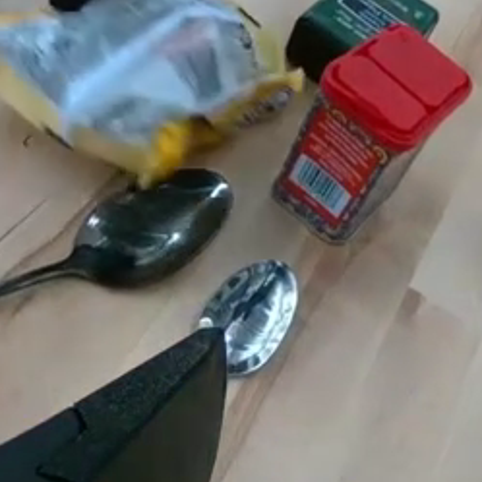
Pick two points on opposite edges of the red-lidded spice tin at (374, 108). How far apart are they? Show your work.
Physical size ≈ 10.1 cm
Opposite edges: (293, 213), (428, 41)
Apparent size = √((428 - 293)² + (213 - 41)²) = 219 px
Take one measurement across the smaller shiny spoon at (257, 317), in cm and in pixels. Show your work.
Physical size ≈ 3.6 cm
Opposite edges: (222, 282), (281, 341)
Apparent size = √((281 - 222)² + (341 - 282)²) = 83 px
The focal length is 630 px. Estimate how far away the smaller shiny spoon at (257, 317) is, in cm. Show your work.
Depth = focal length × physical size / apparent size = 630 × 3.6 / 83 = 27.3 cm
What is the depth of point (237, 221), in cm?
29.4
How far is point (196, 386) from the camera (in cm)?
8.7
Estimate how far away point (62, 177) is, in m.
0.274
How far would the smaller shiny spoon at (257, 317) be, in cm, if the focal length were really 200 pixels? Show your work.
Depth = focal length × physical size / apparent size = 200 × 3.6 / 83 = 8.7 cm
